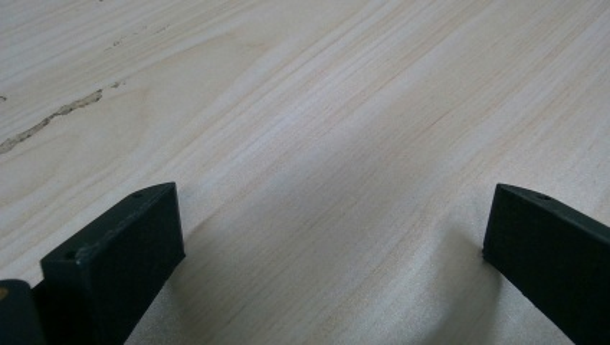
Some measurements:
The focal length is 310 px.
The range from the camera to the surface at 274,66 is one hundred thirty-four millimetres.
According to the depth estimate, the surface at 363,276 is ninety-six millimetres from the camera.
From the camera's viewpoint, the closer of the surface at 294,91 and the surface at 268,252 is the surface at 268,252.
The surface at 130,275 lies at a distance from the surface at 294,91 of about ninety millimetres.
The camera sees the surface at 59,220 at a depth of one hundred three millimetres.
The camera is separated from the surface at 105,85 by one hundred twenty-nine millimetres.
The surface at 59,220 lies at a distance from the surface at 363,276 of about one hundred one millimetres.
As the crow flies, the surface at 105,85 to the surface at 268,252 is ninety-nine millimetres.
